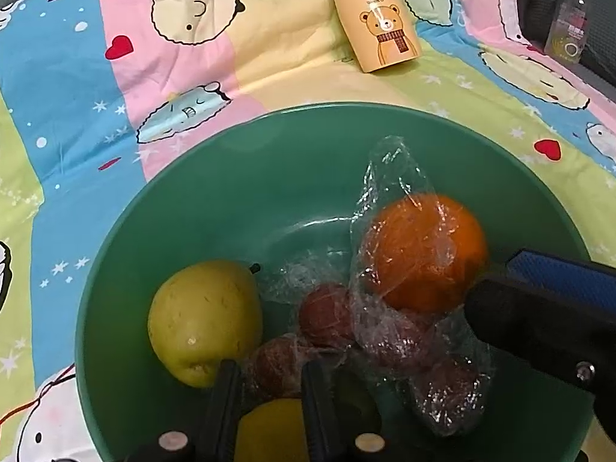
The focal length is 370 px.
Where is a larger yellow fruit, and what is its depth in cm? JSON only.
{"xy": [204, 313], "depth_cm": 15.4}
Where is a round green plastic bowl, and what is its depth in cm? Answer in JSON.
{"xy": [270, 191], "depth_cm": 20.1}
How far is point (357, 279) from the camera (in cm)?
16.2
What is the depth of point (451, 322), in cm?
14.8
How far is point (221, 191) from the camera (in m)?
0.190
